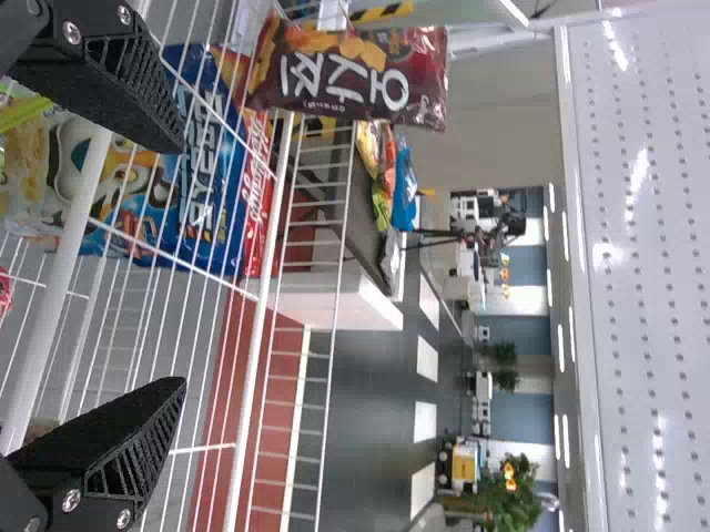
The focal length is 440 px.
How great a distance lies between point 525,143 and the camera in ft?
6.79

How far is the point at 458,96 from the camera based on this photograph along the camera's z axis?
75.55 inches

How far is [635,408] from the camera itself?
1.246 ft

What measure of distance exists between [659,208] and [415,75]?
30.4 centimetres

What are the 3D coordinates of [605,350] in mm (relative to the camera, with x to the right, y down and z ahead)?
(226, 81, 400)

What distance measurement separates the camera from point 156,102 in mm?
132

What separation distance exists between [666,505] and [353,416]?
11.512ft

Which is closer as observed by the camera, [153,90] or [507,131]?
[153,90]

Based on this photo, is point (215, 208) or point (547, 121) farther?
point (547, 121)

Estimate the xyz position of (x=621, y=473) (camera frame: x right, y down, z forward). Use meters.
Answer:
(0.222, 0.179, 0.367)

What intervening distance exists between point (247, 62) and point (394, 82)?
0.18 m

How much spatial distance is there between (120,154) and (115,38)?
1.453ft

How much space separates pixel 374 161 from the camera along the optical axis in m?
1.47

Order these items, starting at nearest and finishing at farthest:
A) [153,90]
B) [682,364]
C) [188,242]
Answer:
1. [153,90]
2. [682,364]
3. [188,242]

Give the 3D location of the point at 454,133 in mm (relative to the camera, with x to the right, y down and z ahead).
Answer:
(455, -629, 2106)

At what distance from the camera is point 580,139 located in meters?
0.47

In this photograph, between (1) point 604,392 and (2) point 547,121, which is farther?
(2) point 547,121

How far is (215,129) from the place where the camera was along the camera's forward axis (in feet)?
1.68

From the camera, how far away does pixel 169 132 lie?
142 millimetres

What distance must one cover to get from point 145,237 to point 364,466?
388.2 cm

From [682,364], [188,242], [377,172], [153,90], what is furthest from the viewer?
[377,172]

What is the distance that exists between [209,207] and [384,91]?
24.7 cm

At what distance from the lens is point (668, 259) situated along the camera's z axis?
1.346 ft
